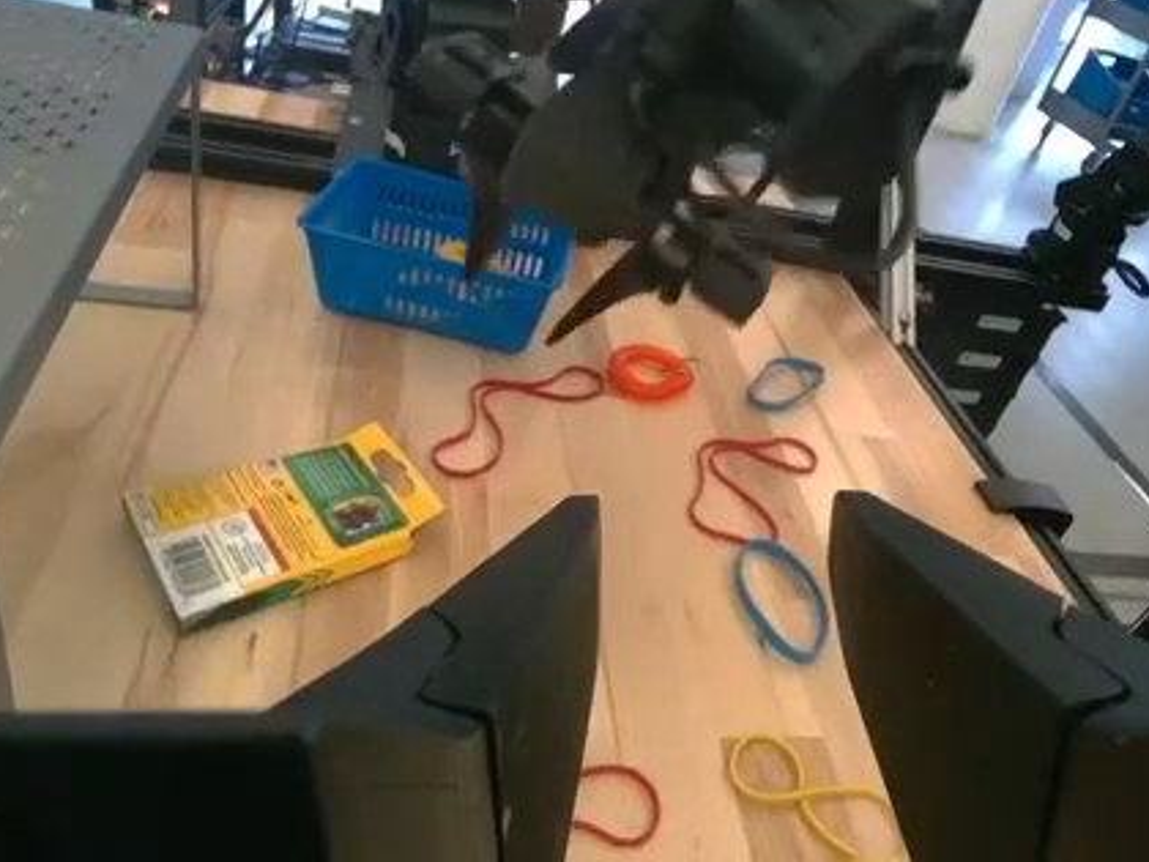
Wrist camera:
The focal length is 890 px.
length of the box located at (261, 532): 0.11 metres
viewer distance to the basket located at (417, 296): 0.52 metres
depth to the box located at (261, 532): 0.37 metres
